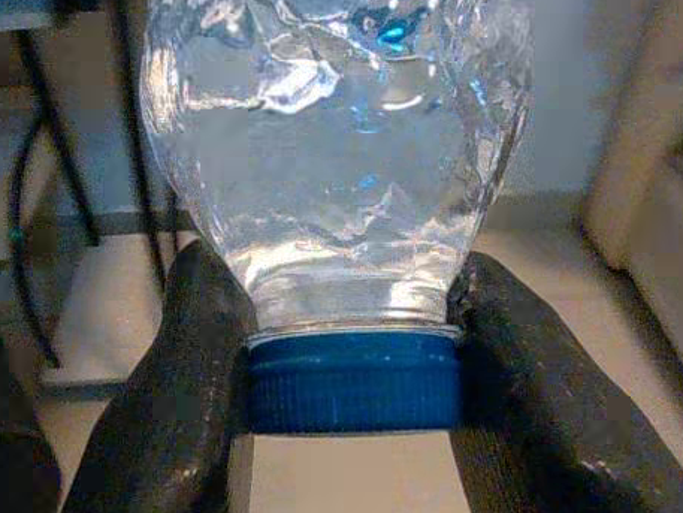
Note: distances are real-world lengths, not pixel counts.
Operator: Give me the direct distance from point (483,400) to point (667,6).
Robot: Looks like 96.9 centimetres.
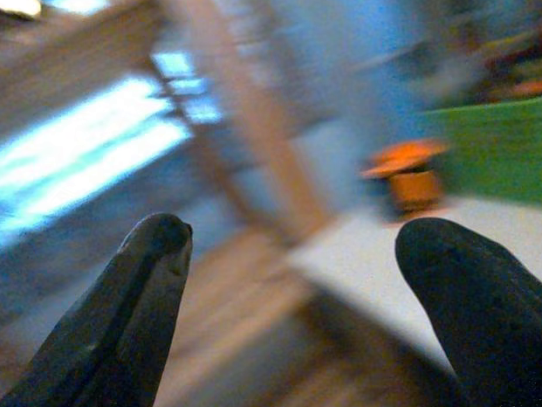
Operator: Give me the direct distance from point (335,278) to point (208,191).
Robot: Looks like 58.0 centimetres.
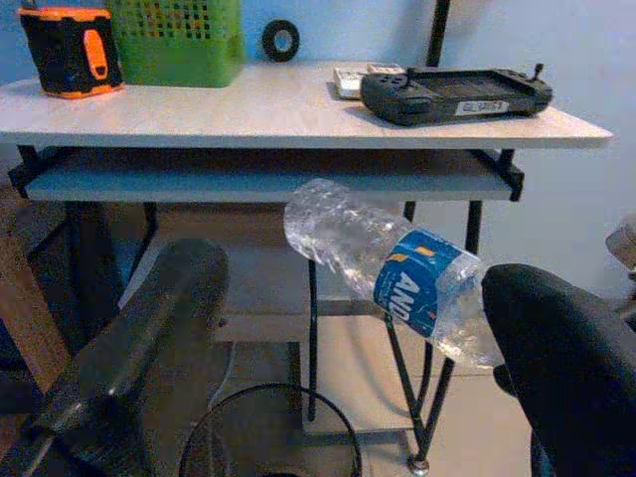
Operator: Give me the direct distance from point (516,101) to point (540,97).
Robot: Looks like 3.4 centimetres.
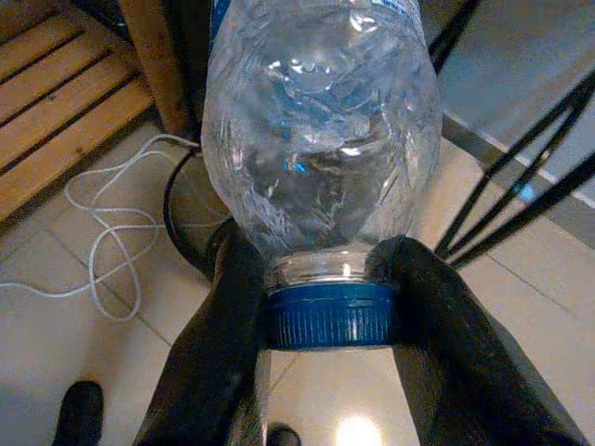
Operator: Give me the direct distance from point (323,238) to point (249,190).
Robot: Looks like 1.9 centimetres.
